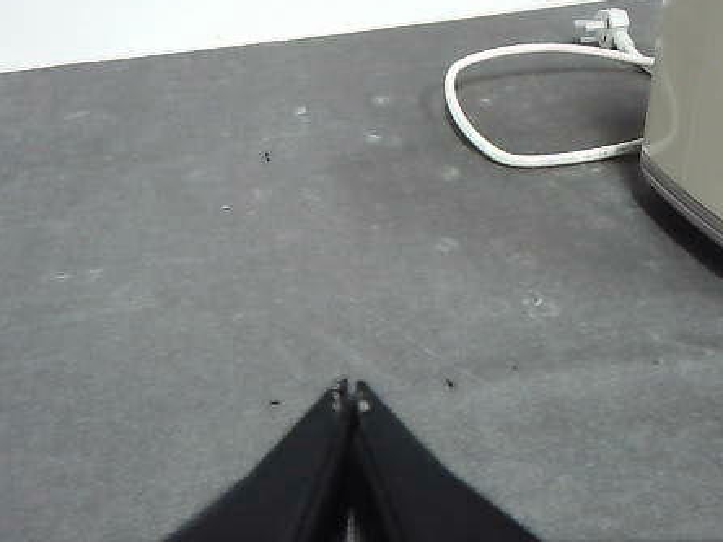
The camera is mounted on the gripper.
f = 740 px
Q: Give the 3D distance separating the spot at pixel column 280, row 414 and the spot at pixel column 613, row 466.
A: 12.8 cm
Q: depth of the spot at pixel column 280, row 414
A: 30.4 cm
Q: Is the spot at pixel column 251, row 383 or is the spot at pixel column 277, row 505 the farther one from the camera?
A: the spot at pixel column 251, row 383
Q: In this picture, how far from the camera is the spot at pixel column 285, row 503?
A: 8.8 cm
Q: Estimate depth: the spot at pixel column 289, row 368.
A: 32.7 cm
